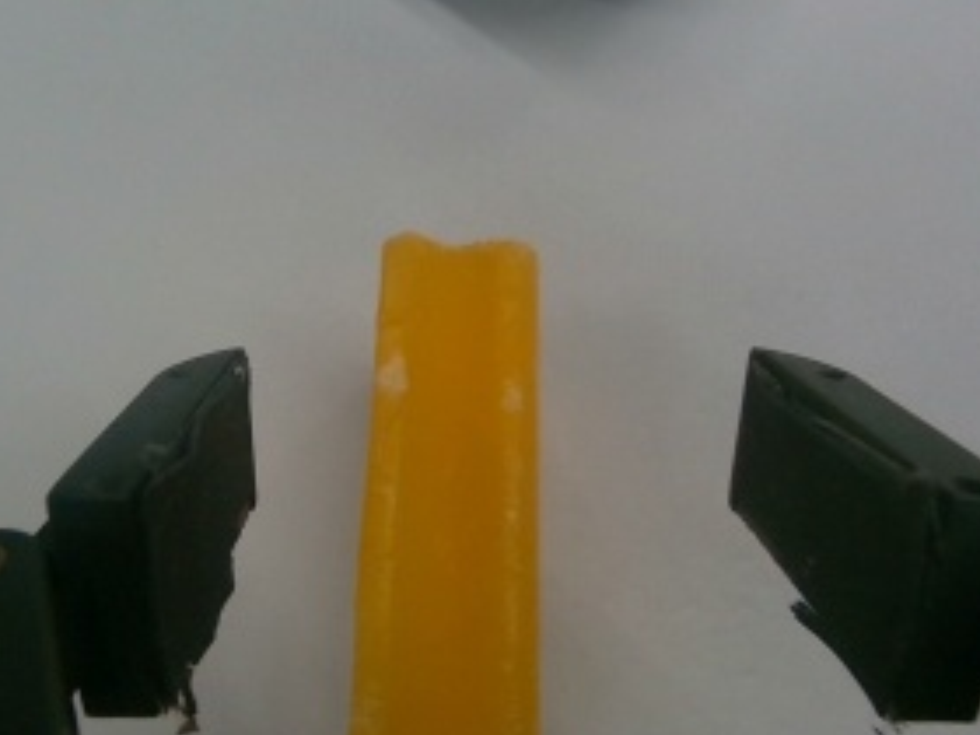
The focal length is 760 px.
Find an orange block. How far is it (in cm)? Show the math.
Location: (449, 558)
Opposite edges: (365, 505), (537, 505)
Apparent span = 537 - 365 = 172 px
Actual span ≈ 2.7 cm
Depth = focal length * actual span / apparent span = 760 * 2.7 / 172 = 11.9 cm
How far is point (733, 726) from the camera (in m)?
0.168
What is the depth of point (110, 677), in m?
0.071
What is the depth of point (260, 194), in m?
0.218
